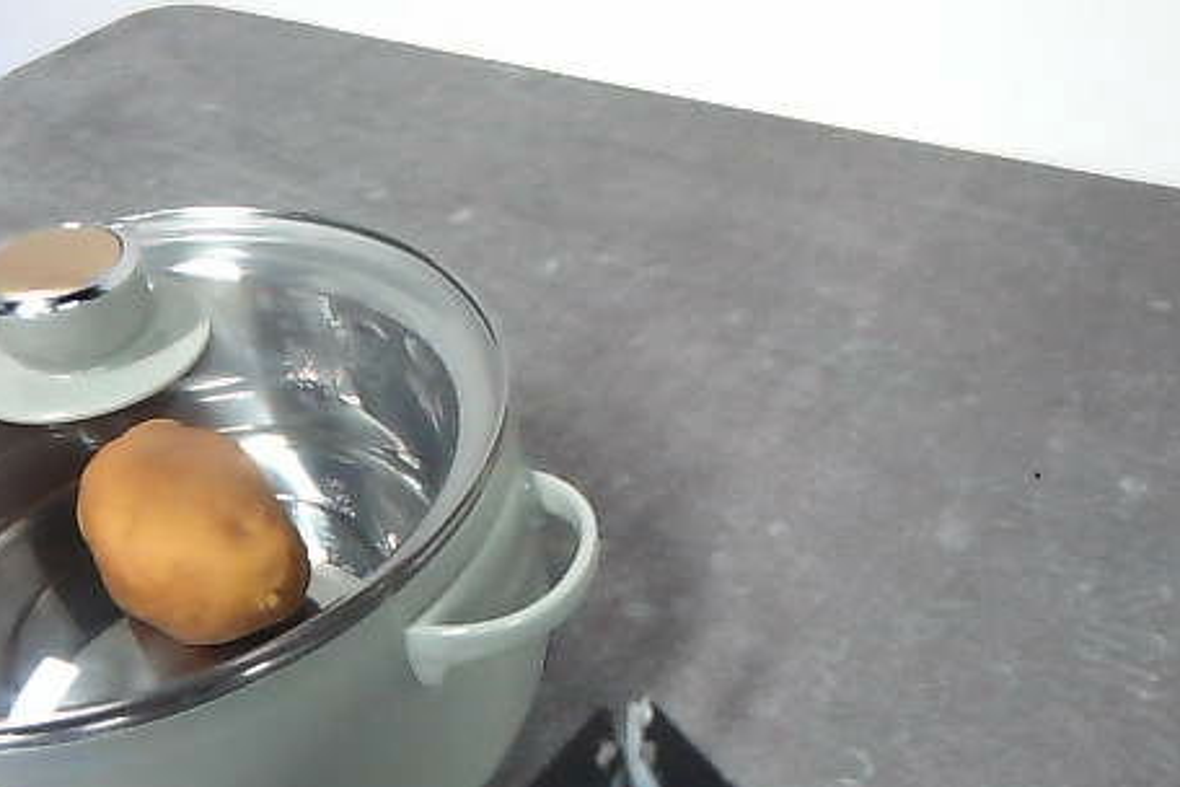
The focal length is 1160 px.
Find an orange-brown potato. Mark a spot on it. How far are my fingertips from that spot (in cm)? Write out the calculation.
Where the fingertips would meet: pixel (627, 736), depth ~ 13.4 cm
Orange-brown potato: pixel (190, 539), depth ~ 37.2 cm
Ahead = object depth - fingertip depth = 37.2 - 13.4 = 23.8 cm
Right of the fingertips ~ -13.9 cm
Down from the fingertips ~ -1.7 cm
Straight-line distance = sqrt(ahead**2 + right**2 + down**2) = sqrt(23.8**2 + (-13.9)**2 + (-1.7)**2) = 27.6 cm
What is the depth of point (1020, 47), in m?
0.696
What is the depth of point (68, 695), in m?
0.424
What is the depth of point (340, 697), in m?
0.309
